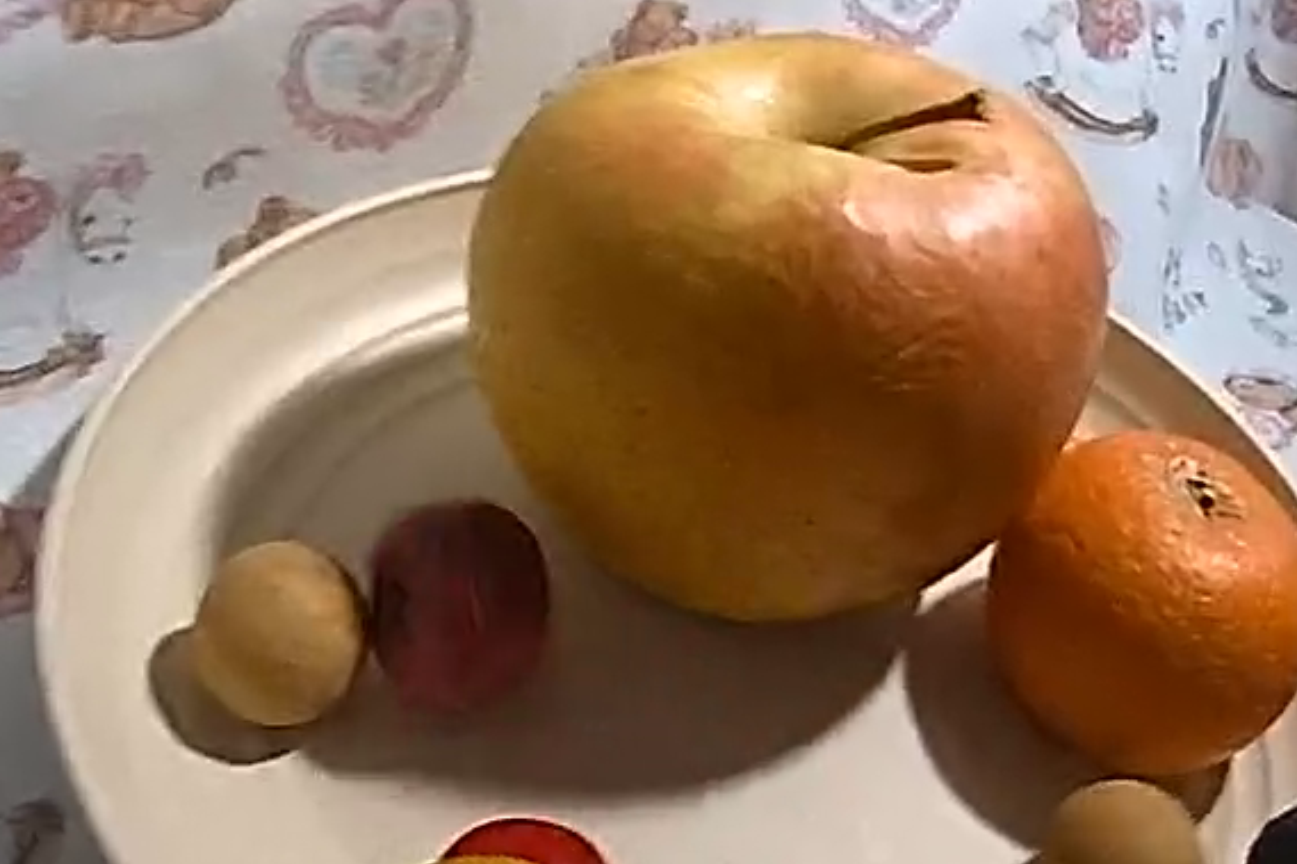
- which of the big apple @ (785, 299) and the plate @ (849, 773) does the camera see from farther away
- The plate
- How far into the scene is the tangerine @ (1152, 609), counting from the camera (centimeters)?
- Roughly 17.1 centimeters
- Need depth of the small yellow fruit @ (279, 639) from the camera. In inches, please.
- Roughly 7.0 inches
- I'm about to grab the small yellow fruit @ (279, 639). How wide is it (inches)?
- Roughly 0.9 inches
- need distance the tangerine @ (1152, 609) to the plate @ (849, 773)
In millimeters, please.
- Roughly 48 millimeters
